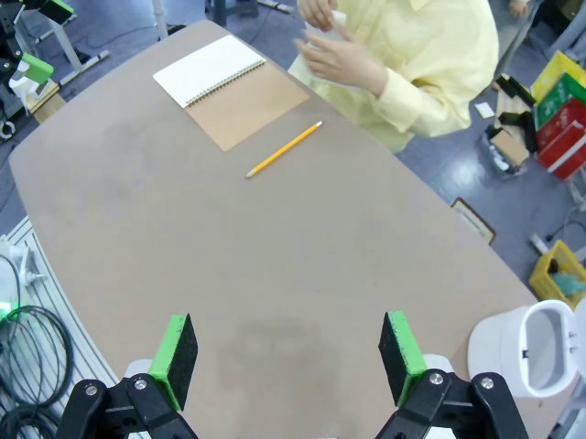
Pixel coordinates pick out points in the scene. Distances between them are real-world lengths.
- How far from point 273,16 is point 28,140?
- Approximately 198.4 cm.
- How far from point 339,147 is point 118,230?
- Approximately 40.8 cm.
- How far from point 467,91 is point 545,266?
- Approximately 128.7 cm.
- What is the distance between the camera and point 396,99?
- The depth is 53.5 cm.
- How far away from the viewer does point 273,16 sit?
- Maybe 200.1 cm.
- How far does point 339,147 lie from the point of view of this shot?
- Maybe 58.1 cm.
